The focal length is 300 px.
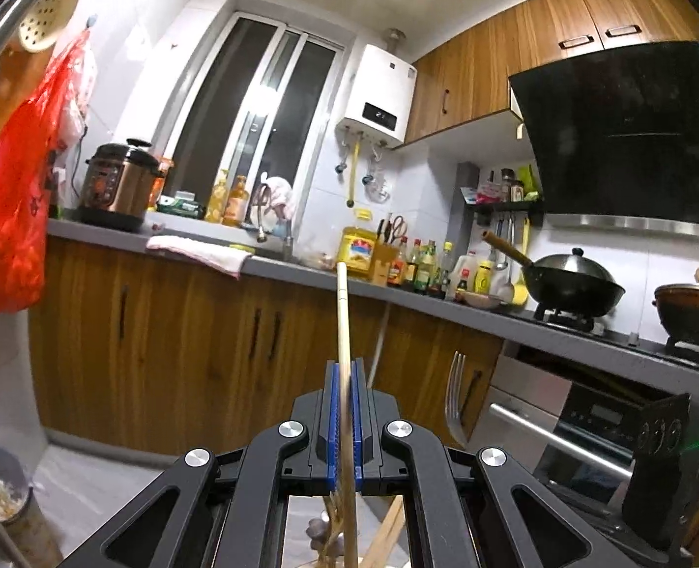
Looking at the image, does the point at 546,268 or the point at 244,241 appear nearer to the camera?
the point at 546,268

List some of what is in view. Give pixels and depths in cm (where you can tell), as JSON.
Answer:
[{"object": "pink-edged white cloth", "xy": [199, 252], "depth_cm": 73.6}, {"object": "copper-coloured pressure cooker", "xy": [118, 185], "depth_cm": 69.9}, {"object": "chopstick", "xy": [344, 345]}, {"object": "grey kitchen counter", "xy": [298, 271], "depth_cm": 87.5}, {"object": "yellow oil jug", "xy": [358, 254], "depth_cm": 139.2}]

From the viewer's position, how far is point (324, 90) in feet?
5.193

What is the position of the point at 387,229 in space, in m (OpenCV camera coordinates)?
(0.183, -0.266, 1.461)

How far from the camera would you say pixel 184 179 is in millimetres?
1292

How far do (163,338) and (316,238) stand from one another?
0.869 meters

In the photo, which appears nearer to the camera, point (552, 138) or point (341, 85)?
point (552, 138)

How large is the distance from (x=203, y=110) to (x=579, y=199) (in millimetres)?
1788

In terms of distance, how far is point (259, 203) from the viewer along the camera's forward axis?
1.127 meters

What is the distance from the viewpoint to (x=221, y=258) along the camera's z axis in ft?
2.507

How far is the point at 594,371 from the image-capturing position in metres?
0.433

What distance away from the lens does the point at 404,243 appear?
138.4cm

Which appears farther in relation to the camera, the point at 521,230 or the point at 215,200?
the point at 215,200

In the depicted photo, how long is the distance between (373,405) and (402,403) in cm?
86.7

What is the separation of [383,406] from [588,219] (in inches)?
48.27

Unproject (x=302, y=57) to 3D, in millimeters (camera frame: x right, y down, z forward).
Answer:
(-288, -1407, 1478)

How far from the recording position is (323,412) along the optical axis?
0.085 m

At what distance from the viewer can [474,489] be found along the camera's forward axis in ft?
0.191
